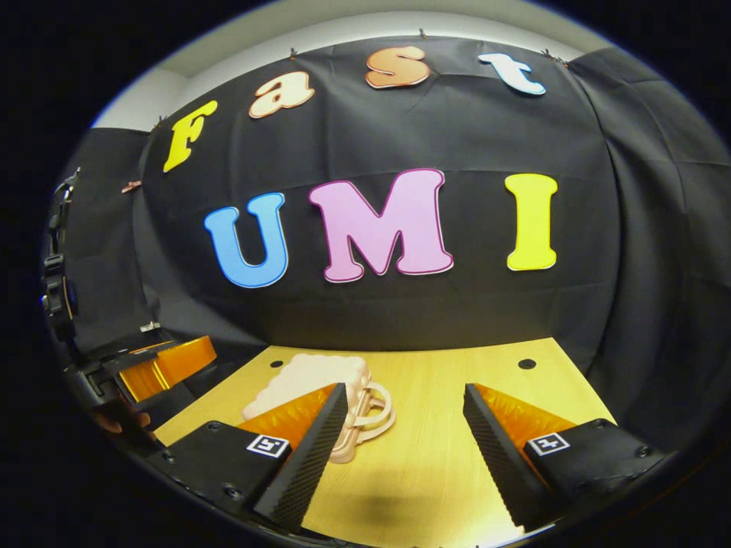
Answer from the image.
Input: Estimate the distance between the camera and the spot at pixel x=464, y=147.
[1] 0.534 m
[2] 0.326 m
[3] 1.433 m
[4] 0.874 m
Output: 1
Input: Given the spot at pixel x=290, y=208 and the spot at pixel x=408, y=447, return the one closer to the camera.
[1] the spot at pixel x=408, y=447
[2] the spot at pixel x=290, y=208
Output: 1
Input: For this image, determine the depth of the spot at pixel x=333, y=250.
[1] 0.089 m
[2] 0.348 m
[3] 0.176 m
[4] 0.689 m
Output: 4
Input: the spot at pixel x=581, y=151 further than 1 m from cam
[1] Yes
[2] No
Output: 2
Input: distance from camera to the spot at pixel x=237, y=165?
[1] 0.353 m
[2] 0.651 m
Output: 2
Input: What is the depth value of the spot at pixel x=502, y=331?
[1] 0.188 m
[2] 0.355 m
[3] 0.669 m
Output: 3
